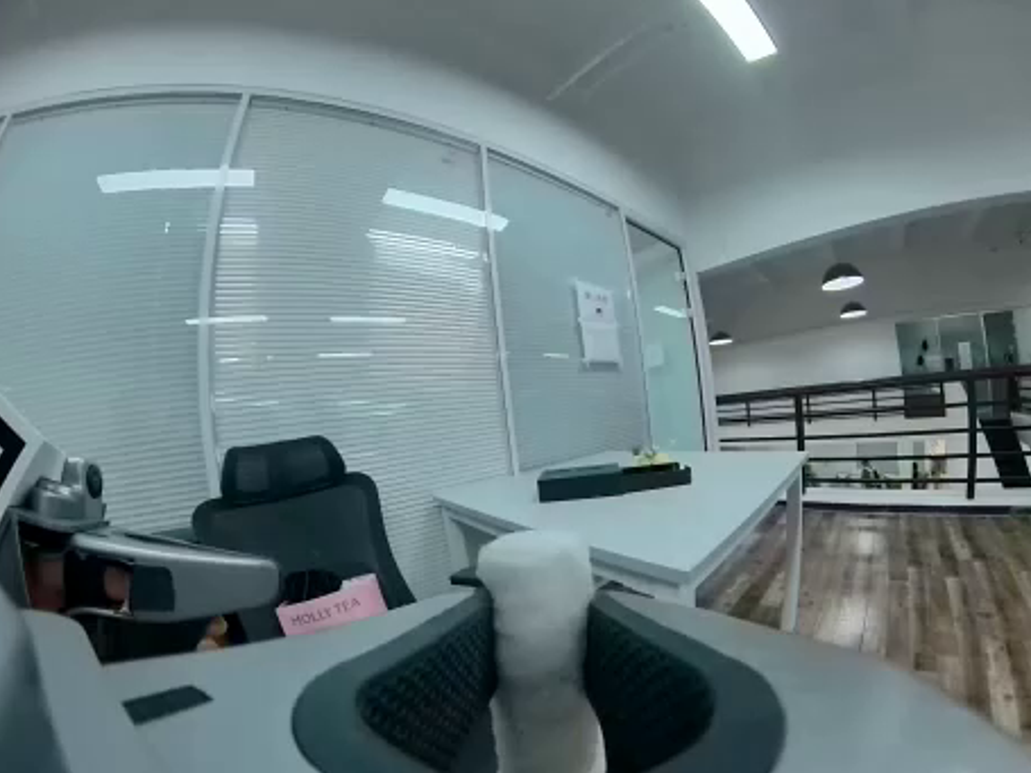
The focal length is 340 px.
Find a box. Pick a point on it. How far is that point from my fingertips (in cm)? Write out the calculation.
Where the fingertips would meet: at (515, 583), depth ≈ 10.7 cm
Box: at (612, 477), depth ≈ 95.4 cm
Ahead = object depth - fingertip depth = 95.4 - 10.7 = 84.7 cm
Right of the fingertips ≈ 22.2 cm
Down from the fingertips ≈ 10.4 cm
Straight-line distance = √(ahead² + right² + down²) = √(84.7² + 22.2² + 10.4²) = 88.2 cm
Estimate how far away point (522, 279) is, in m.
1.635
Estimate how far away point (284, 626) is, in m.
0.615
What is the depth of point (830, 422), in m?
3.266
